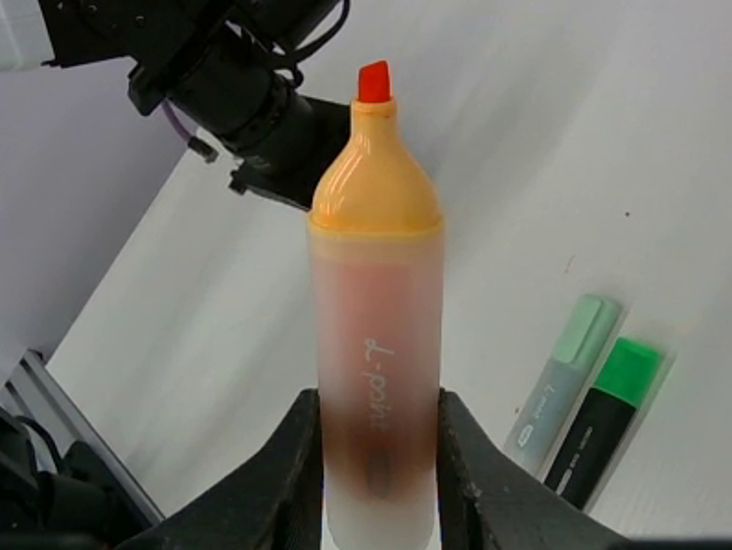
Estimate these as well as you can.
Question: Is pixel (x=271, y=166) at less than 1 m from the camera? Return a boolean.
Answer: True

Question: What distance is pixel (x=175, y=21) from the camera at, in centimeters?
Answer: 39.8 cm.

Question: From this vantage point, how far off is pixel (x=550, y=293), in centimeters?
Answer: 44.0 cm.

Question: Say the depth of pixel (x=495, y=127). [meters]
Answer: 0.537 m.

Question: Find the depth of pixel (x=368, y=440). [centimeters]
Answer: 13.4 cm.

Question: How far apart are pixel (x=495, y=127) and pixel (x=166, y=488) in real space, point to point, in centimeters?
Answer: 38.3 cm.

